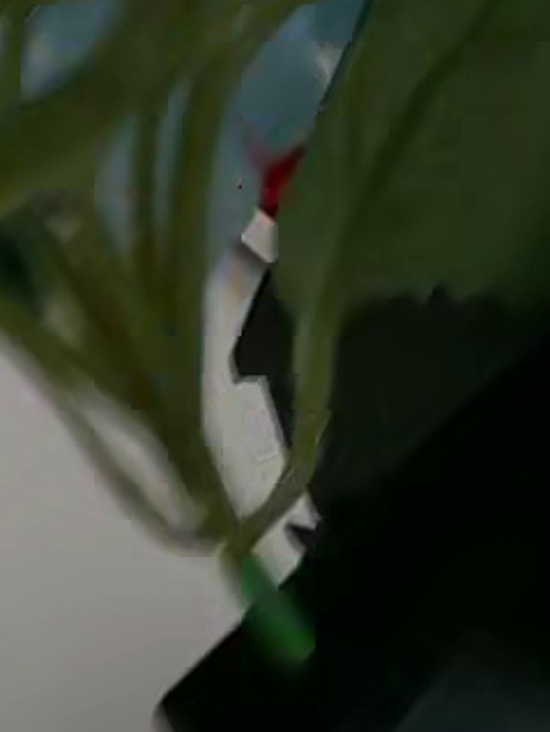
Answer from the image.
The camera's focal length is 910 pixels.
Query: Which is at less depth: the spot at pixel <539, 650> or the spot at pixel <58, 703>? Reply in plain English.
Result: The nearer one is the spot at pixel <539, 650>.
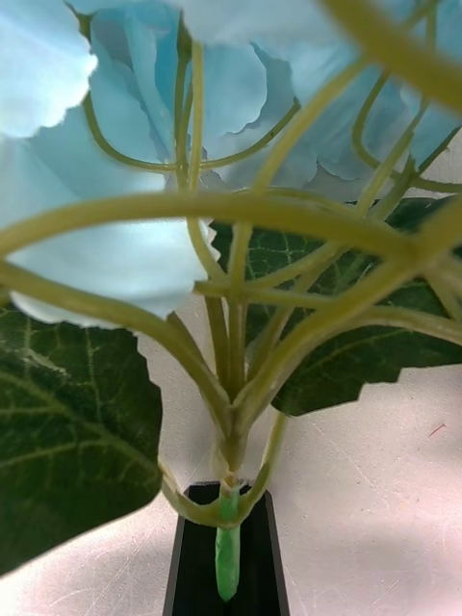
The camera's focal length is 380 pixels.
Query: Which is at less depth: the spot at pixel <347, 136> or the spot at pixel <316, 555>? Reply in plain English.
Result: The nearer one is the spot at pixel <347, 136>.
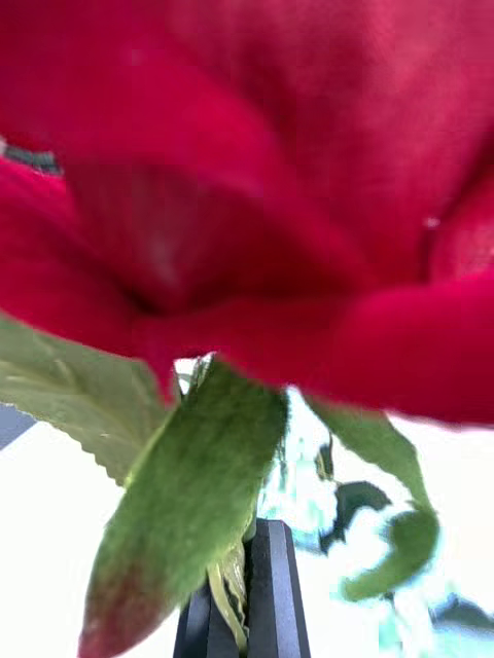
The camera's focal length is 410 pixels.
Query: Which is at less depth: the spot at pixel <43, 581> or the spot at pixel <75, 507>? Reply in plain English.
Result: The nearer one is the spot at pixel <43, 581>.
